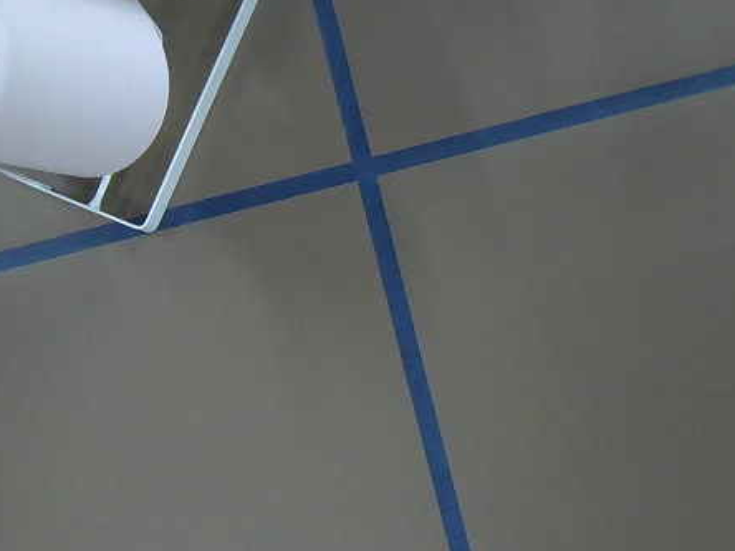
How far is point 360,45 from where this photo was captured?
1.297ft

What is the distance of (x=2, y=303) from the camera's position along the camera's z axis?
15.85 inches

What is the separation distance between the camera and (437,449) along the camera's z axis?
38.0cm

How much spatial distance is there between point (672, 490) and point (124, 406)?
0.909ft

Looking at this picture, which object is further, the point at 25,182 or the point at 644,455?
the point at 25,182

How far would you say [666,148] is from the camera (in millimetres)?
379

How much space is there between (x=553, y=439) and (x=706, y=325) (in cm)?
9.5

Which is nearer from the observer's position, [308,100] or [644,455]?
[644,455]

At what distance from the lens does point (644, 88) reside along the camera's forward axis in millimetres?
382

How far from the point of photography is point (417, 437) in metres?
0.381

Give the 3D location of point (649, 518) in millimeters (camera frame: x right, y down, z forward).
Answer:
(140, 120, 369)

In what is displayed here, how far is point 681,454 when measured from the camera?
1.212ft

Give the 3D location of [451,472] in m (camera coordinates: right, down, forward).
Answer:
(0.042, 0.098, 0.379)

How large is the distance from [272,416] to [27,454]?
126 millimetres

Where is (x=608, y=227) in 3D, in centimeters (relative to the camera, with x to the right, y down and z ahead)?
(12.0, -2.4, 37.9)

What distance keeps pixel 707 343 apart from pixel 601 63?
0.490 ft

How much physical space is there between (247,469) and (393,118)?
0.627 ft

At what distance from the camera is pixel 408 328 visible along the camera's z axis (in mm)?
385

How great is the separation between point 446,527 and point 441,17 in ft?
0.840

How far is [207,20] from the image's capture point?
40.1 centimetres
